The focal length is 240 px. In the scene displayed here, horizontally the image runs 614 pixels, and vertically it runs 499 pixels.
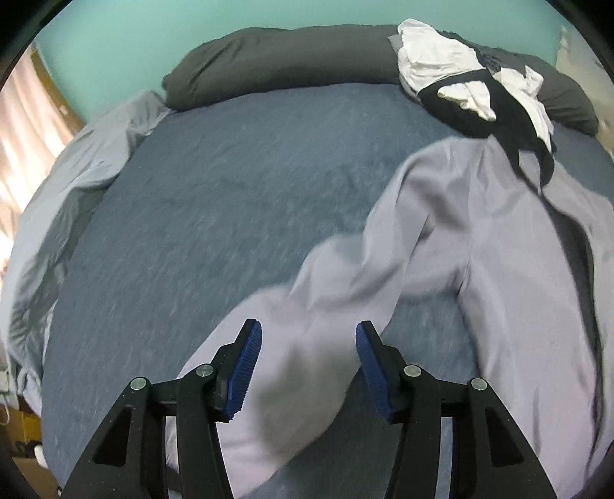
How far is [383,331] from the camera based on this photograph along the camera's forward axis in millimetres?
209

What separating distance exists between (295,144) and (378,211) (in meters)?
0.27

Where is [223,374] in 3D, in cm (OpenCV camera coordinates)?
(-2.9, 4.0, 7.2)

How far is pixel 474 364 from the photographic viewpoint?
172 mm

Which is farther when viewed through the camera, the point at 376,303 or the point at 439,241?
the point at 439,241

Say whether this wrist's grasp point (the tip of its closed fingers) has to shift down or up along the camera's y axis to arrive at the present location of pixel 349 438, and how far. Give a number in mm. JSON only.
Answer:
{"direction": "down", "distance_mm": 121}

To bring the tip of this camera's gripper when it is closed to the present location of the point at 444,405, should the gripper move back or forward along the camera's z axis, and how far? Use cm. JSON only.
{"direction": "back", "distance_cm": 7.2}

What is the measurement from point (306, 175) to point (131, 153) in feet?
2.04

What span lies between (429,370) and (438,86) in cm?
57.3

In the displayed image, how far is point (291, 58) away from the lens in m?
0.47

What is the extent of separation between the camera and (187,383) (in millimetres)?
65

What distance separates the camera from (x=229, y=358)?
0.08 metres

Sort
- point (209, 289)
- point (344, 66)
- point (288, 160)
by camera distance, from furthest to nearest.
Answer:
point (344, 66), point (288, 160), point (209, 289)

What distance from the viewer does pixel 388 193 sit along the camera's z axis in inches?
7.68

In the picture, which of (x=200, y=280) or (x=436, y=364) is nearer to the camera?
(x=436, y=364)

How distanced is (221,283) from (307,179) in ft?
0.63

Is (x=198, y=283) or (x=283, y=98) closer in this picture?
(x=198, y=283)

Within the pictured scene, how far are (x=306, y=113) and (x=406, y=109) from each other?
23.0 centimetres

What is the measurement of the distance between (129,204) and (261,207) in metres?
0.34

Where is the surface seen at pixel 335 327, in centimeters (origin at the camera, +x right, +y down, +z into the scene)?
(2.4, 5.4, 18.7)

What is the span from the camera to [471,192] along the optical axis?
0.793 ft

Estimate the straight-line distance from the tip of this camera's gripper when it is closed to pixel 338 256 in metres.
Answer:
0.08

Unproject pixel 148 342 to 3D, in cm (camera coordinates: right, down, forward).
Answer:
(-19.7, 10.2, 23.5)

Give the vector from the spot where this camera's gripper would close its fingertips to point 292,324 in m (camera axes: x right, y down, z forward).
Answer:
(-0.011, 0.018, 0.063)

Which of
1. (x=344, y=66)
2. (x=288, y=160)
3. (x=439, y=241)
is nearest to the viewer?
(x=439, y=241)

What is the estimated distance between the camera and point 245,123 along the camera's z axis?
0.47 meters

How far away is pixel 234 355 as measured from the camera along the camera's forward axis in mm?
84
